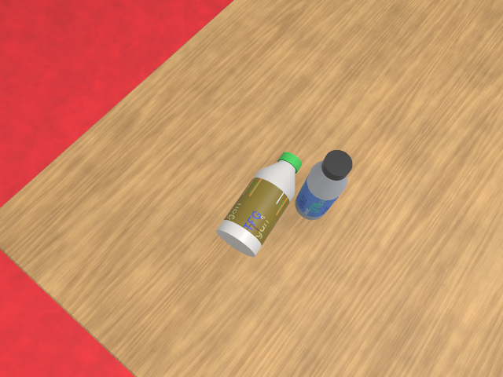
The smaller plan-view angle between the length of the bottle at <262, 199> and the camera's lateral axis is 57 degrees.
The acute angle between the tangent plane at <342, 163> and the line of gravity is 90 degrees.
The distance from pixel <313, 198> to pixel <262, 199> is 6.2 centimeters.
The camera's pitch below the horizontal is 69 degrees.
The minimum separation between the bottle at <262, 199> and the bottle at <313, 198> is 0.5 centimeters.
